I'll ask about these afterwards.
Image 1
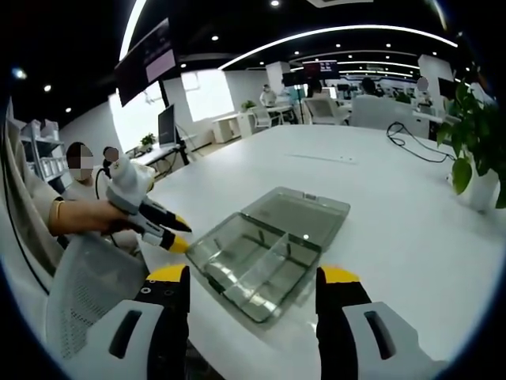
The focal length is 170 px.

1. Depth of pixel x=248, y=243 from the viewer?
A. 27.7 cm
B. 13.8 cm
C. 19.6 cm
A
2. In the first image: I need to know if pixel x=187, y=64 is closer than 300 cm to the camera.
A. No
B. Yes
A
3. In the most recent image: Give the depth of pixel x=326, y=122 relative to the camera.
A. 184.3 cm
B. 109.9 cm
A
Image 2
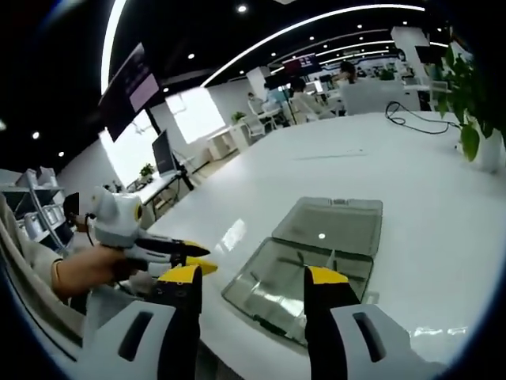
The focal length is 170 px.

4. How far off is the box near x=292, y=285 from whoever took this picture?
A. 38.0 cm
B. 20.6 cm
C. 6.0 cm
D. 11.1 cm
B
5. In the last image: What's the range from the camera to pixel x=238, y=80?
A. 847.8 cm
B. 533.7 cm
B
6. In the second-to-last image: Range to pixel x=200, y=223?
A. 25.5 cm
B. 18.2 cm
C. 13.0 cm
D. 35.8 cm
D
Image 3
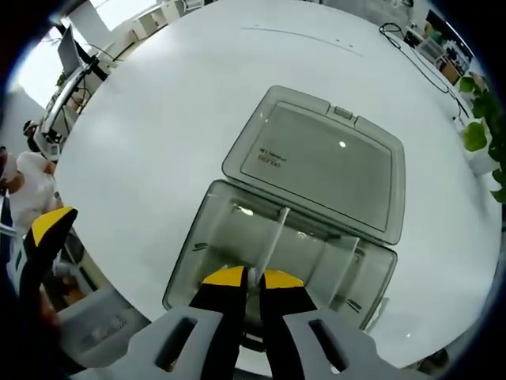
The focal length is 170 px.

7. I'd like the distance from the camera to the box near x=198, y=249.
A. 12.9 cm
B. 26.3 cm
A
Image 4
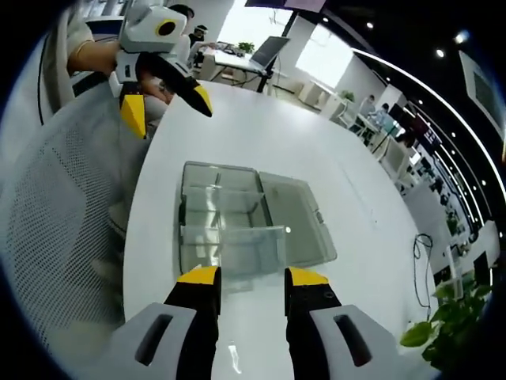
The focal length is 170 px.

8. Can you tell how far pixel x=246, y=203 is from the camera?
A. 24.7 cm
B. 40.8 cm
A
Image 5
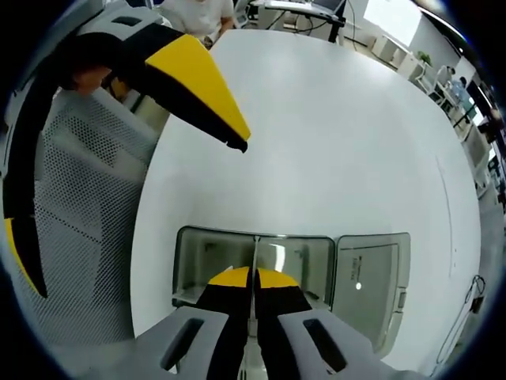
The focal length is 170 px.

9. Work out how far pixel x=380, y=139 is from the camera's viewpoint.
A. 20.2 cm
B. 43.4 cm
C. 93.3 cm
A
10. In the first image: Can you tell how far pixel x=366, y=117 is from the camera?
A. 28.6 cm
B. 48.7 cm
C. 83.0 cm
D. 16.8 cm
C
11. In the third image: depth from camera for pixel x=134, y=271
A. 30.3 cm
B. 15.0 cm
B
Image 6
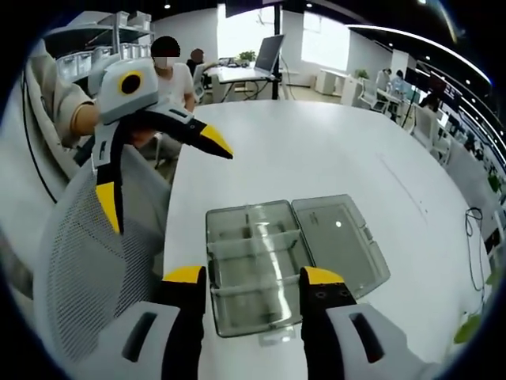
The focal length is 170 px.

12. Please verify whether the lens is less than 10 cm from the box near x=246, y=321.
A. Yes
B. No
B
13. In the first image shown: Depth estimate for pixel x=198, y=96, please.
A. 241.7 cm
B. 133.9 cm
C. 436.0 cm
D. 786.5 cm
C
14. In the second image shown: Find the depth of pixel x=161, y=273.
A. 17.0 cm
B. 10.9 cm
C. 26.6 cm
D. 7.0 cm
A
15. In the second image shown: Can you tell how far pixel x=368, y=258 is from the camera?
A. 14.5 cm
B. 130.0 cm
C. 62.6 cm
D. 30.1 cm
A
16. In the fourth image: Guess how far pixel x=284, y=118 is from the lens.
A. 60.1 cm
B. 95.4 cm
A
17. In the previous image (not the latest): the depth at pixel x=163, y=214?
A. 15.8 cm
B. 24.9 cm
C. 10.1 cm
A
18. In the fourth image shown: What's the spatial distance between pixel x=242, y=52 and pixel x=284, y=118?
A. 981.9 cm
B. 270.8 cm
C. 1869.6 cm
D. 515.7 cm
B
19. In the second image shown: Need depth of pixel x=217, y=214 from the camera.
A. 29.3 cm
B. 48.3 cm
B
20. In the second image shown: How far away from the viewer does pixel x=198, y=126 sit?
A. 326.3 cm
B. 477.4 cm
B
